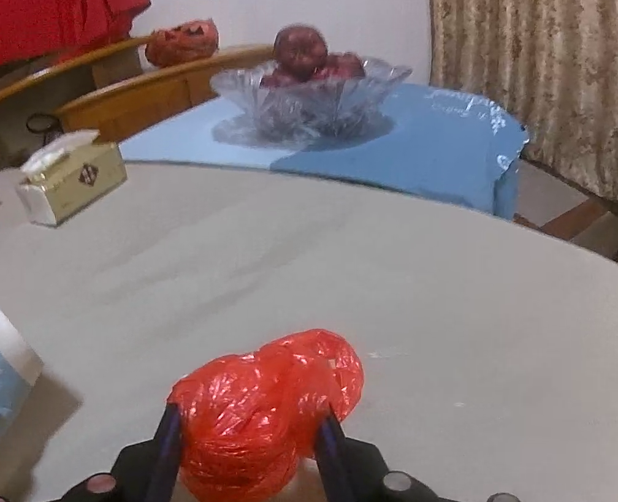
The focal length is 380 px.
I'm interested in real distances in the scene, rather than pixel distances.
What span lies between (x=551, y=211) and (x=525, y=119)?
67.6cm

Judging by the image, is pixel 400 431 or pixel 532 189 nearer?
pixel 400 431

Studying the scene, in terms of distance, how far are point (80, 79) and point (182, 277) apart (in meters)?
1.097

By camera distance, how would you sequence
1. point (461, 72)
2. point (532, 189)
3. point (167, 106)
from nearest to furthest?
1. point (167, 106)
2. point (532, 189)
3. point (461, 72)

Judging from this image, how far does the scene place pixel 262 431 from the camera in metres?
0.111

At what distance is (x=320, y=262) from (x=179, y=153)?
12.85 inches

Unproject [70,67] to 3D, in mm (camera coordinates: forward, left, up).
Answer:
(808, 623, 552)

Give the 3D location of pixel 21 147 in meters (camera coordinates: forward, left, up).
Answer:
(1.080, 1.040, 0.448)

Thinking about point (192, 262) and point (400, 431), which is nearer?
point (400, 431)

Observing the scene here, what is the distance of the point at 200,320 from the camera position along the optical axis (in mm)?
220

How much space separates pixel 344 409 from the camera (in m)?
0.136

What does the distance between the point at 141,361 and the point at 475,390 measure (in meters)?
0.185

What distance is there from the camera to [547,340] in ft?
0.631

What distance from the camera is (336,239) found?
0.282 metres

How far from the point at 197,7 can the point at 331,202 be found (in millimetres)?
1428

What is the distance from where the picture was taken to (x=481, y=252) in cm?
26.2

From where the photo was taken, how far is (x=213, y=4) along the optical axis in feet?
4.277

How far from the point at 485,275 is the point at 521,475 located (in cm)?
14.1

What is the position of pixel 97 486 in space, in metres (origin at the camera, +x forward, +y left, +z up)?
(0.061, 0.046, -0.051)

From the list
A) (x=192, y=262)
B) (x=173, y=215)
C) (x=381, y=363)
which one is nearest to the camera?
(x=381, y=363)

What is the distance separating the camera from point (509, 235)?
27.9 centimetres

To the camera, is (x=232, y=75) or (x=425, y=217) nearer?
(x=425, y=217)

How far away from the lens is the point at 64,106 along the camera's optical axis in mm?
879
